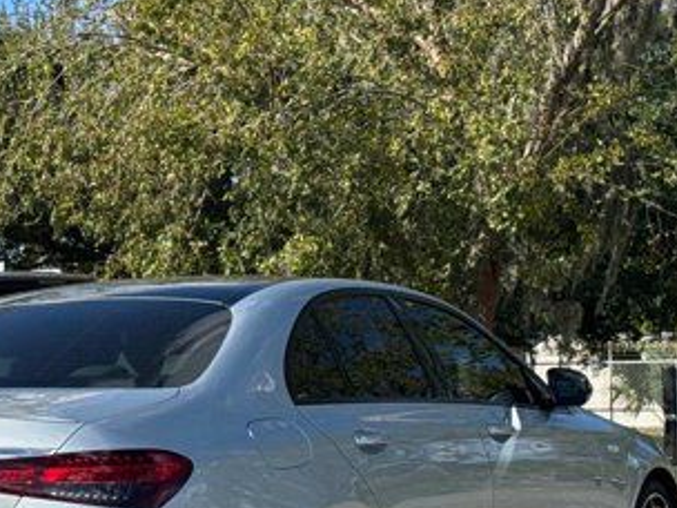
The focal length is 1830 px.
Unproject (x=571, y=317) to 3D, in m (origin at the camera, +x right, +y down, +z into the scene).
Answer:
(3.81, 1.05, 30.48)

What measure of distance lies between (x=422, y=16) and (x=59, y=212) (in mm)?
4312

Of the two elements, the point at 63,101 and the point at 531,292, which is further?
the point at 531,292

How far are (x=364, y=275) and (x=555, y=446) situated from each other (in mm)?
9566

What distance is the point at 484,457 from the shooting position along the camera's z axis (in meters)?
7.34

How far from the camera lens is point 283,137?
16.3 meters

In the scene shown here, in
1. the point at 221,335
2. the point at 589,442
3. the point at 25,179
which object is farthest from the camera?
the point at 25,179

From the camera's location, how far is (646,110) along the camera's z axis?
34783 mm

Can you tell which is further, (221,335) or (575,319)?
(575,319)

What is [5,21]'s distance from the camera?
2390 centimetres

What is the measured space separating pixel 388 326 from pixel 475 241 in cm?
1041

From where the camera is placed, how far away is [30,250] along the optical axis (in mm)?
35157

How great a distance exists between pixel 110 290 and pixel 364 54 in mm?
10089

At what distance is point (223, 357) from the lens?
615cm

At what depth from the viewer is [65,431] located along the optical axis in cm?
548

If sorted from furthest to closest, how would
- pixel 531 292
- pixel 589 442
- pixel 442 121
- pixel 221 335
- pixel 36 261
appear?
pixel 36 261
pixel 531 292
pixel 442 121
pixel 589 442
pixel 221 335

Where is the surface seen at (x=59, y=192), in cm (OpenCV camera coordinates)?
(-283, -62, 1847)

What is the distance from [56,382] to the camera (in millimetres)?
6098

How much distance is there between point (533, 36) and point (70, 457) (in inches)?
477

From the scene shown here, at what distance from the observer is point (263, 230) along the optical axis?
17065mm

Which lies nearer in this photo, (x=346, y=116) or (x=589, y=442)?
(x=589, y=442)

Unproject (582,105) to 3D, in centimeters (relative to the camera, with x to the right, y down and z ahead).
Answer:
(223, -135, 1719)

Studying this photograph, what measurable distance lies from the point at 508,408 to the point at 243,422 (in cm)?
207
